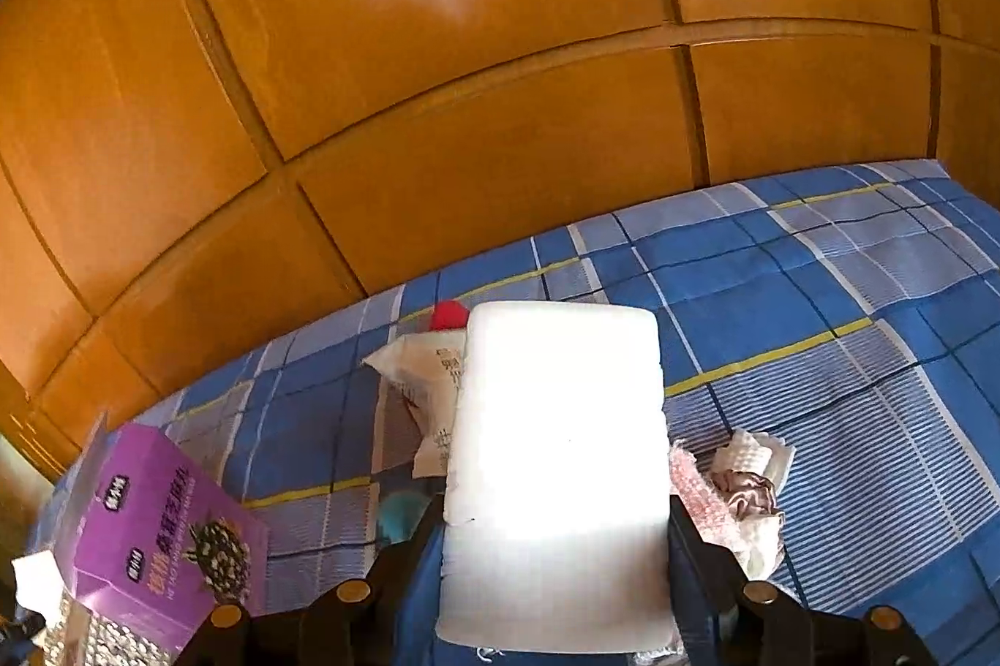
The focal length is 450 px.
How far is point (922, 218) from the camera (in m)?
0.287
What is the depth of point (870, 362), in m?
0.221
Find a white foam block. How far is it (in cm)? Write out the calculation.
Location: (558, 475)
Edge pixels: (448, 475), (669, 480)
Size in the image = √((669 - 448)² + (480 - 475)²) = 221 px
Actual size ≈ 5.3 cm
Distance from the camera = focal length × actual size / size in the image = 450 × 5.3 / 221 = 10.8 cm
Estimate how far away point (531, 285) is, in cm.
35.2
